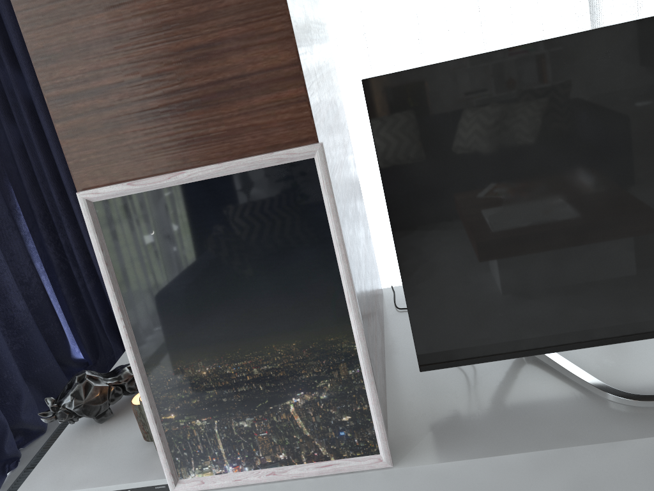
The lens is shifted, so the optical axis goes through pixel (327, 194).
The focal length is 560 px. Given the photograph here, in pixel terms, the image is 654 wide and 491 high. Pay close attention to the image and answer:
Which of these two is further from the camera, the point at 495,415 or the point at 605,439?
the point at 495,415

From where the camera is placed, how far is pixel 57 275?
2760 millimetres

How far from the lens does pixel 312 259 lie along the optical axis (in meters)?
1.11

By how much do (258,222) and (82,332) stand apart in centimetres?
217

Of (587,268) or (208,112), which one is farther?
(587,268)

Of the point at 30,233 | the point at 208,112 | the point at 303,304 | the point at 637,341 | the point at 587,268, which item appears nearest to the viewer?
the point at 208,112

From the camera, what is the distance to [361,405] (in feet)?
3.85

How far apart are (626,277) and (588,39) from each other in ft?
1.72

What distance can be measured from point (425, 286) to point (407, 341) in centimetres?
43

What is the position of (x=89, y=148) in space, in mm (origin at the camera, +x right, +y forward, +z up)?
(-464, 1100, 90)

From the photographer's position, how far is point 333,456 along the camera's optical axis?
121 centimetres

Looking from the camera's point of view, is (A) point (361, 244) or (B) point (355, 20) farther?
(B) point (355, 20)

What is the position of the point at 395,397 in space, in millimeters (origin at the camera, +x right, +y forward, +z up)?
(171, 1414, -507)

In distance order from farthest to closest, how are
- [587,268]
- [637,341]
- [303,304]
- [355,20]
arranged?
[355,20] → [637,341] → [587,268] → [303,304]

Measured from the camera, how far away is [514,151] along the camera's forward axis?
1.19 meters

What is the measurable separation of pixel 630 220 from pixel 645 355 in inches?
15.0

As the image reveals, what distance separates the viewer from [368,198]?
2667 millimetres

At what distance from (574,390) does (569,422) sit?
108 mm

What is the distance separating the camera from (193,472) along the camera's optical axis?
125cm

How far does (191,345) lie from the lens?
118 centimetres

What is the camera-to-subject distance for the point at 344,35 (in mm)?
2478

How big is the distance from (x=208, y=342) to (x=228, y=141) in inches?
16.7

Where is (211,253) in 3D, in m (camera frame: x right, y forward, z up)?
(-0.23, 1.13, -0.12)
